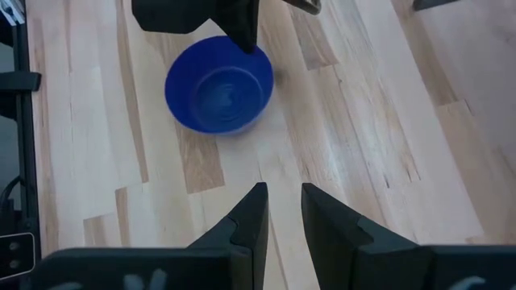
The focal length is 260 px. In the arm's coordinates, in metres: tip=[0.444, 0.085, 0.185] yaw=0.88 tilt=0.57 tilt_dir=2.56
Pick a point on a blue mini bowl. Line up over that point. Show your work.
Blue mini bowl: at (219, 84)
Where the gripper would land: (281, 197)
Offset right in the picture ≈ -0.072 m
Offset up in the picture ≈ 0.136 m
Picture right, in the arm's axes = (cos(yaw), sin(yaw)) = (cos(0.88), sin(0.88)) = (0.637, 0.771)
Picture up, in the arm's axes = (-sin(yaw), cos(yaw)) = (-0.771, 0.637)
Move = offset right · picture right + offset up · picture up = -0.072 · (0.637, 0.771) + 0.136 · (-0.771, 0.637) = (-0.151, 0.031) m
New position = tip + move = (0.444, 0.085) + (-0.151, 0.031) = (0.293, 0.116) m
Distance to move = √((-0.151)² + 0.031²) = 0.154 m
Already lined up (within 0.02 m)? 0.154 ≥ 0.02, so no
